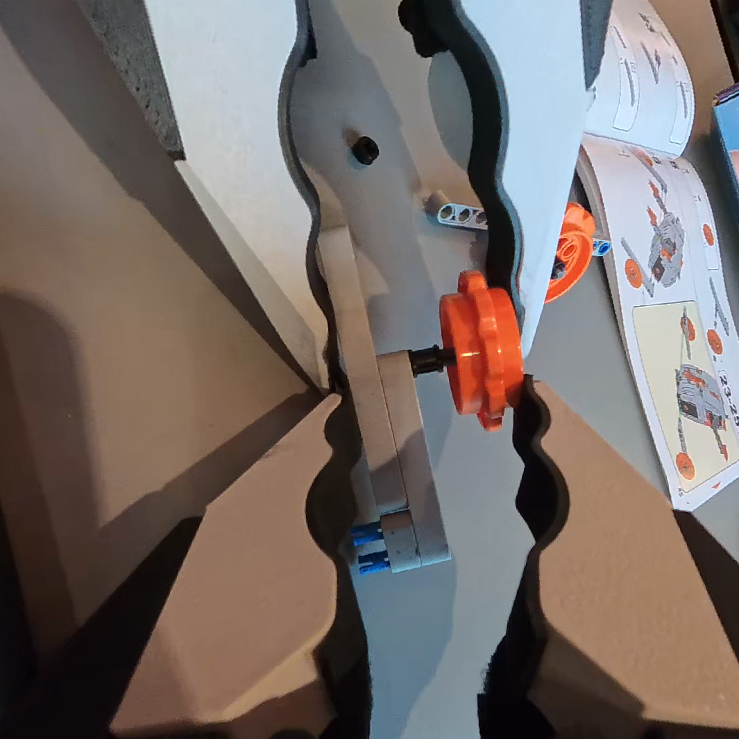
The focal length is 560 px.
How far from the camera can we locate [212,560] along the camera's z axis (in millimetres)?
84

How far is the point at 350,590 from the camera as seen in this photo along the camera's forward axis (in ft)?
0.253

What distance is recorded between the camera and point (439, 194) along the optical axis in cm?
19.4

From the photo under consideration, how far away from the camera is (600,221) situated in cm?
24.6

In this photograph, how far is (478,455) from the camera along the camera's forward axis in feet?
0.585

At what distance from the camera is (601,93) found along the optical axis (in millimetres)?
264

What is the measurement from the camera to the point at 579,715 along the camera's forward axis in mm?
61

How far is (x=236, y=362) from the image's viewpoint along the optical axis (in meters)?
0.146

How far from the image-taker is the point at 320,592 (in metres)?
0.076
